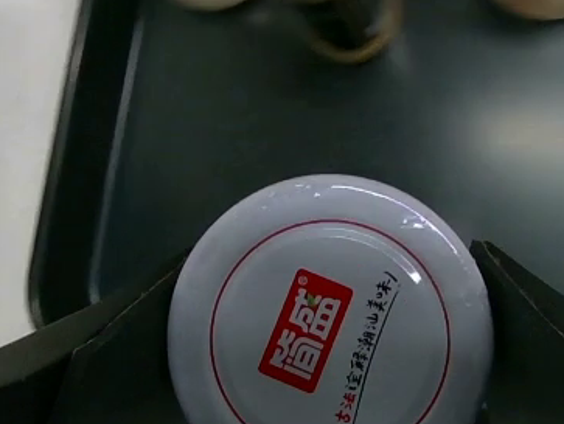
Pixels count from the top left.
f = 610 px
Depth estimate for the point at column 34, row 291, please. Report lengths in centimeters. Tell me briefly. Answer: Its depth is about 27.0 cm.
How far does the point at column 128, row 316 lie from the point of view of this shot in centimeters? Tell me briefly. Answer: Roughly 10.3 cm from the viewpoint.
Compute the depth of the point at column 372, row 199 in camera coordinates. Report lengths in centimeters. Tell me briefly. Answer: The depth is 10.7 cm.
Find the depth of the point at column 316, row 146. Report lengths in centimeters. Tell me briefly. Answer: Close to 26.1 cm.
